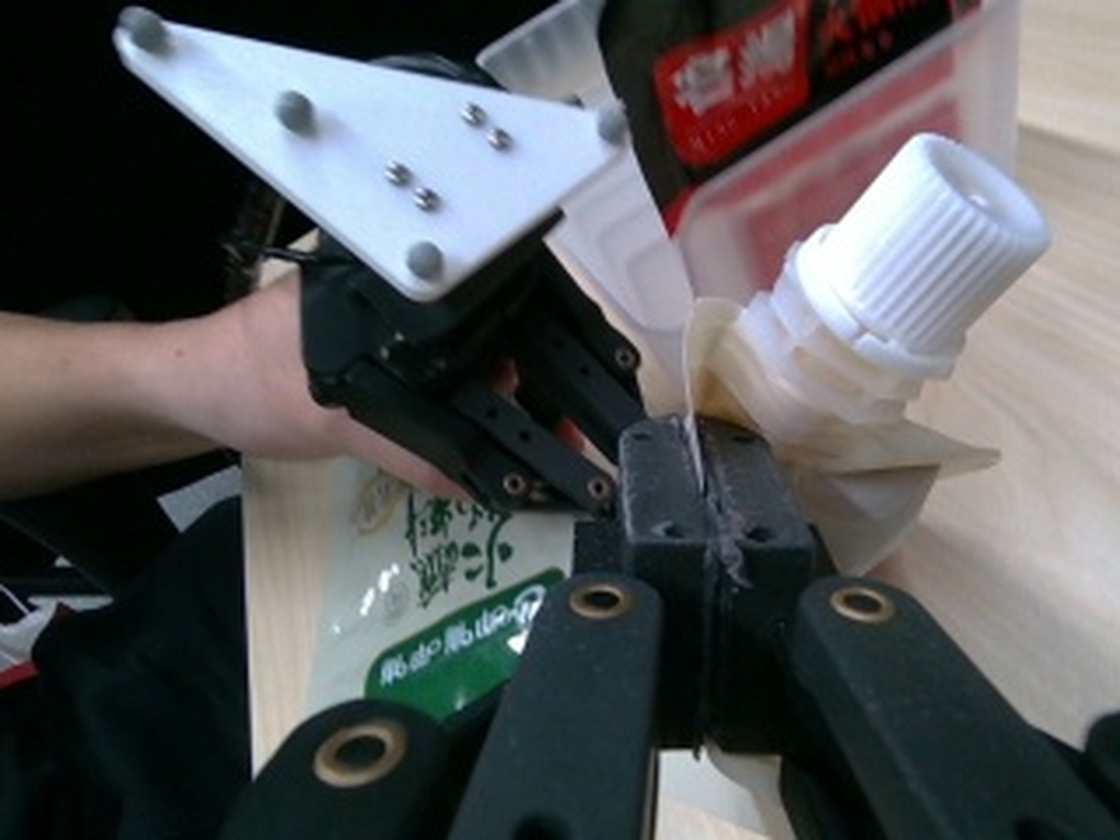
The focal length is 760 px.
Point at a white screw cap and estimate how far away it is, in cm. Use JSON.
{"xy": [939, 236], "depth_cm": 8.2}
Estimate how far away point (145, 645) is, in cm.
38.4
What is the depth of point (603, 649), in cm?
6.4
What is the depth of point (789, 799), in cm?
7.3
